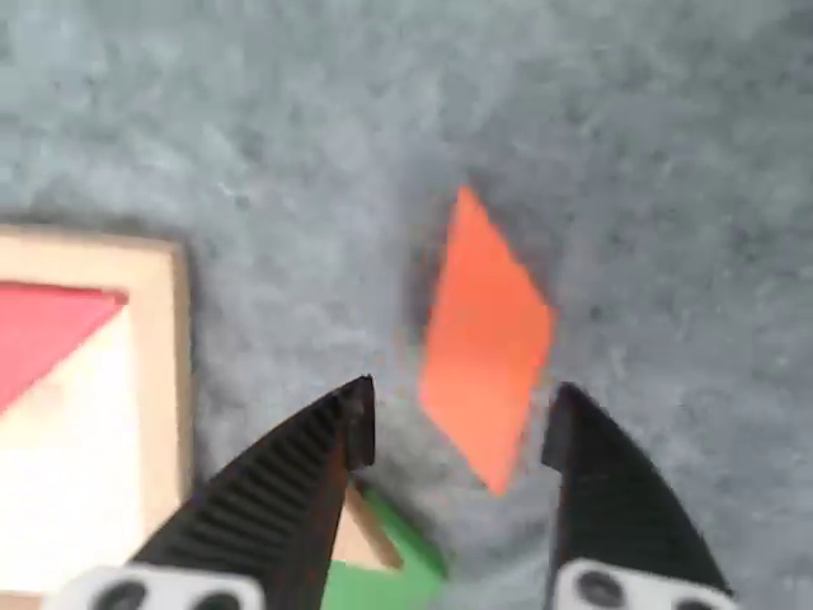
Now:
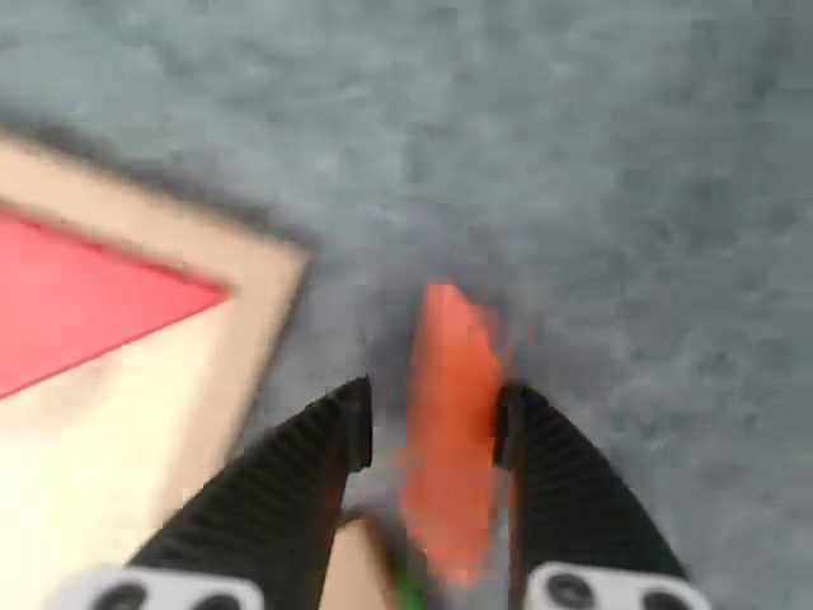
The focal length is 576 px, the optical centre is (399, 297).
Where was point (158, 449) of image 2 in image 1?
[120, 442]
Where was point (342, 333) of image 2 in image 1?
[242, 308]
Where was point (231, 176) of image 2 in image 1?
[100, 197]
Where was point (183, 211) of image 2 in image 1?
[64, 238]
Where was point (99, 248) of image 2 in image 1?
[9, 287]
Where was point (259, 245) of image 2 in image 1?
[133, 250]
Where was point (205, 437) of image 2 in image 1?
[152, 424]
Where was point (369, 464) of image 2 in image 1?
on the gripper
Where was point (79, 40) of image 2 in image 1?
out of view
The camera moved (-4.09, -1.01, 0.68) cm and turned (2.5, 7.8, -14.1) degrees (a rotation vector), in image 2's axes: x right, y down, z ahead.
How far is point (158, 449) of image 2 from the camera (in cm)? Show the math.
In image 1: (120, 442)
Lens distortion: small
Without the rotation = (120, 442) rotated by (-2.5, -7.8, 14.1) degrees = (-21, 393)
Disparity in x = -21 - 158 = -179 px
Pixels from centre = -21 - 399 = -420 px
Depth = (focal length · move right - pixels from centre · move ahead) / disparity = (576 · (-4.09) - (-420) · 0.68) / (-179) = (-2355.84 - (-285.6)) / (-179) = -2070.24 / (-179) = 11.6 cm
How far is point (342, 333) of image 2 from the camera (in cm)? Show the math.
In image 1: (242, 308)
Lens distortion: small
Without the rotation = (242, 308) rotated by (-2.5, -7.8, 14.1) degrees = (154, 284)
Disparity in x = 154 - 342 = -188 px
Pixels from centre = 154 - 399 = -245 px
Depth = (focal length · move right - pixels from centre · move ahead) / disparity = (576 · (-4.09) - (-245) · 0.68) / (-188) = (-2355.84 - (-166.6)) / (-188) = -2189.24 / (-188) = 11.6 cm
